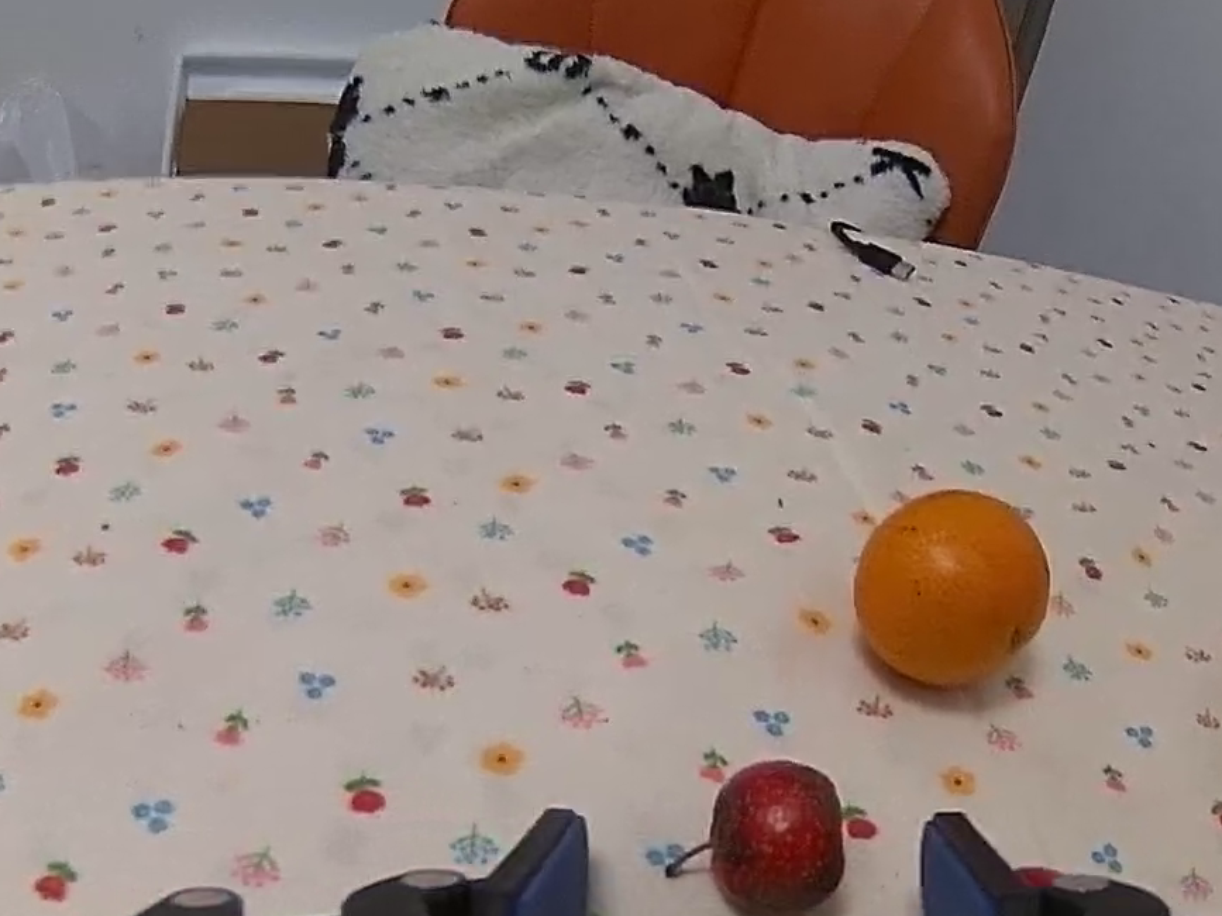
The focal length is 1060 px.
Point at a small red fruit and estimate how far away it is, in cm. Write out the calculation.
Position in the image: (778, 842)
Edge pixels: (709, 838), (845, 843)
Size in pixels = sqrt((845 - 709)**2 + (843 - 838)**2) = 136 px
Physical size ~ 2.2 cm
Distance = focal length * physical size / size in pixels = 1060 * 2.2 / 136 = 17.1 cm
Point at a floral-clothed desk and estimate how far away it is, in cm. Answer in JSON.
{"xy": [207, 493], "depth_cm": 21.9}
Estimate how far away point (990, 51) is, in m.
0.765
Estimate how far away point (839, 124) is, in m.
0.828
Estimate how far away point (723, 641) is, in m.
0.224
